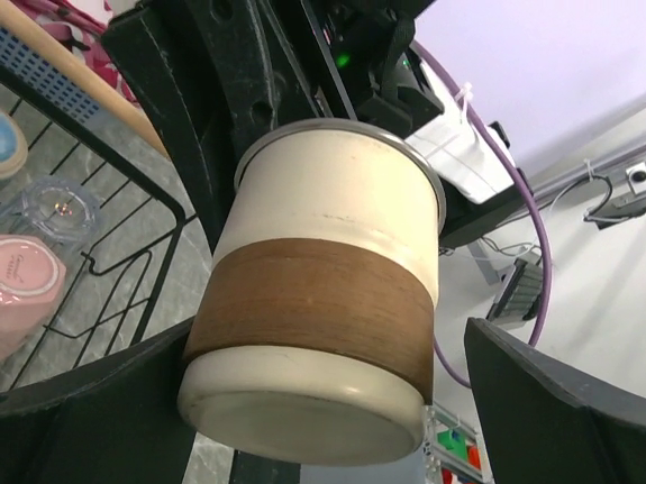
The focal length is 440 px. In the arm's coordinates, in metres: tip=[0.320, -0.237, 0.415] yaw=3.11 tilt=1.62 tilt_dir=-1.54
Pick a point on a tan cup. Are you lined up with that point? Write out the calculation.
Tan cup: at (308, 354)
Where the gripper would land if lowered vertically: (340, 324)
Gap right in the image ≈ -0.034 m
Gap up in the image ≈ -0.038 m
Image right, in the arm's axes = (cos(yaw), sin(yaw)) = (cos(3.11), sin(3.11)) = (-1.000, 0.032)
Image up, in the arm's axes = (-sin(yaw), cos(yaw)) = (-0.032, -1.000)
Move = gap right * image right + gap up * image up = -0.034 * (-1.000, 0.032) + (-0.038) * (-0.032, -1.000) = (0.035, 0.037) m
Goal = tip + move = (0.320, -0.237) + (0.035, 0.037) = (0.355, -0.200) m
Distance to move = sqrt(0.035^2 + 0.037^2) = 0.051 m
Lined up (within 0.02 m)? 0.051 >= 0.02, so no
